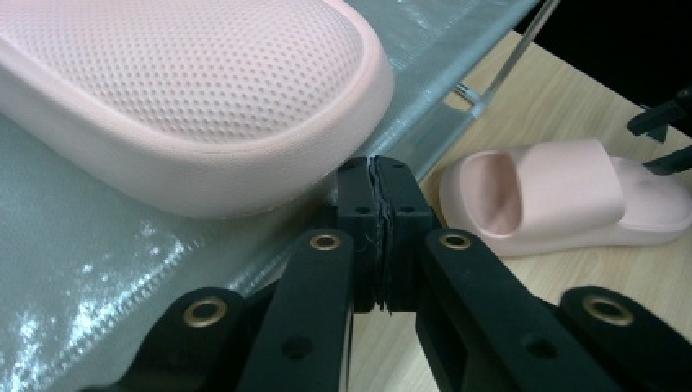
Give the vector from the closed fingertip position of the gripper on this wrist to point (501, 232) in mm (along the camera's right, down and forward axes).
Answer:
(126, 35, 188)

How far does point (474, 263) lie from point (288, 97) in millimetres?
61

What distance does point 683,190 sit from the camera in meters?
0.35

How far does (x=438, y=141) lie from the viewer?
37.2cm

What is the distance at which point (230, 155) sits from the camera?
87 mm

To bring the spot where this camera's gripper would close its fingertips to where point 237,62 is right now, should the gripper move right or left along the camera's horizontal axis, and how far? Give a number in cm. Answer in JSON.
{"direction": "left", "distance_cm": 3.7}

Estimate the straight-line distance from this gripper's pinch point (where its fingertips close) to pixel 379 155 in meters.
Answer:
0.02

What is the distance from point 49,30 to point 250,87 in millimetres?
62

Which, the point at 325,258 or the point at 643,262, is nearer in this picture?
the point at 325,258

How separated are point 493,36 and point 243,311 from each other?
6.40 inches

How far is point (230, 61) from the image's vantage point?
10.6 centimetres

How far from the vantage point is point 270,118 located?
90 millimetres

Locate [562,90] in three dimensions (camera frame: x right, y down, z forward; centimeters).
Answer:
(26.7, -13.1, 43.5)

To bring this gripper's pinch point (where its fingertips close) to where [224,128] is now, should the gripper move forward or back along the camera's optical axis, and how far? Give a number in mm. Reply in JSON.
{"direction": "back", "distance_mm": 20}

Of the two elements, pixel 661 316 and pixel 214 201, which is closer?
pixel 214 201

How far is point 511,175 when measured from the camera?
309mm

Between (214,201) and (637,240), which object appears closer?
(214,201)

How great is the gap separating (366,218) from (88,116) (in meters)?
0.07

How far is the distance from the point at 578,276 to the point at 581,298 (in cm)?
31.9

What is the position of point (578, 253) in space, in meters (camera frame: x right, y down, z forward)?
(0.221, 0.055, 0.335)

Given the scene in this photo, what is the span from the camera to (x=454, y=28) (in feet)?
0.55

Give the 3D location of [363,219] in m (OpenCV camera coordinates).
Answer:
(0.004, 0.006, 0.086)

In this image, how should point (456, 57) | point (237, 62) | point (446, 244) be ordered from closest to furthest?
1. point (446, 244)
2. point (237, 62)
3. point (456, 57)

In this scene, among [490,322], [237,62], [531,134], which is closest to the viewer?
[490,322]

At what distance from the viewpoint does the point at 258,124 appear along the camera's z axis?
89mm

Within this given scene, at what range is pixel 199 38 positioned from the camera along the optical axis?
0.11 m

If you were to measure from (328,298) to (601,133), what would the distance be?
47.0 centimetres
